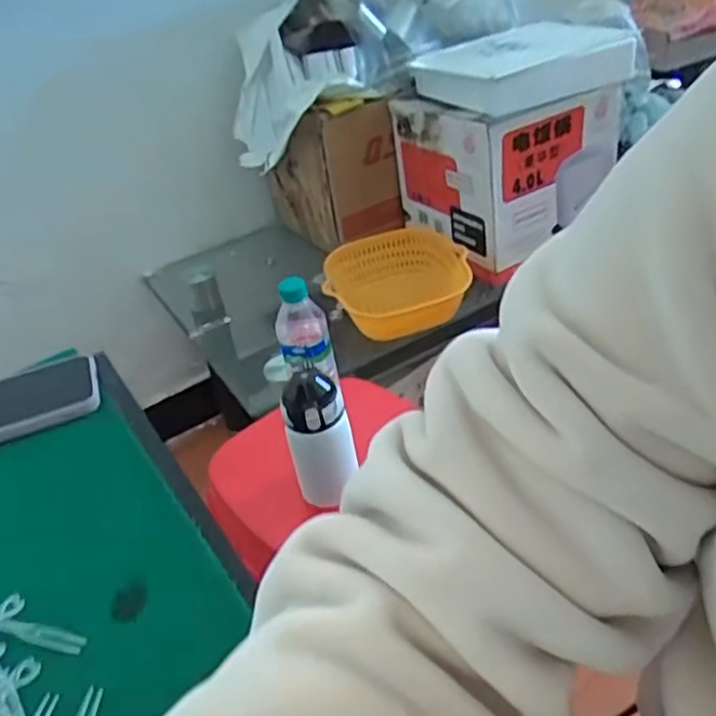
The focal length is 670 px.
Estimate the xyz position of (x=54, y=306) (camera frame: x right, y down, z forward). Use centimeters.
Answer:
(-60.1, -10.2, 133.5)

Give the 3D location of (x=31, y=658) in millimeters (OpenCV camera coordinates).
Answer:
(-164, 151, 339)

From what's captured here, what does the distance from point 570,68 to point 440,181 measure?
269mm

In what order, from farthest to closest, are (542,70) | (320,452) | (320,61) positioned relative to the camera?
(320,61)
(542,70)
(320,452)

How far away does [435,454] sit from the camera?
0.852 feet

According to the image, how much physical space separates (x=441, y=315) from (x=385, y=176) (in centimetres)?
37.5

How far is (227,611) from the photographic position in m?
0.348

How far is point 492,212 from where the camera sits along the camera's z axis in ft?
3.592

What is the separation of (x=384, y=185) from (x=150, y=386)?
2.397ft

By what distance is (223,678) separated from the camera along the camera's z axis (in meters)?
0.256

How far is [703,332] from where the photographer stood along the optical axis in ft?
0.694

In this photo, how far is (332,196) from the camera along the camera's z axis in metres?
1.254

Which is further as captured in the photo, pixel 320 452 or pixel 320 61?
pixel 320 61

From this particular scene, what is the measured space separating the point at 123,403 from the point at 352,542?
308 mm

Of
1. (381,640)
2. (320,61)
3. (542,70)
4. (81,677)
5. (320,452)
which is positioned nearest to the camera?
(381,640)

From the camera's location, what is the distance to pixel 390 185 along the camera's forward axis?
132.5 centimetres

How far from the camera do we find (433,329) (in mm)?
1122

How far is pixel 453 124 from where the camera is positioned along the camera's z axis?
1.089 meters

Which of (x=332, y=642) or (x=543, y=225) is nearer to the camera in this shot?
(x=332, y=642)

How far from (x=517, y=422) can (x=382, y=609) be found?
8.4 cm

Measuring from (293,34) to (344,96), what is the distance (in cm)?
17.6

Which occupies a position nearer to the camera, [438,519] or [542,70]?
[438,519]

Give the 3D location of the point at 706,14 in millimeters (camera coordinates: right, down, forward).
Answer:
(840, -827, 1622)
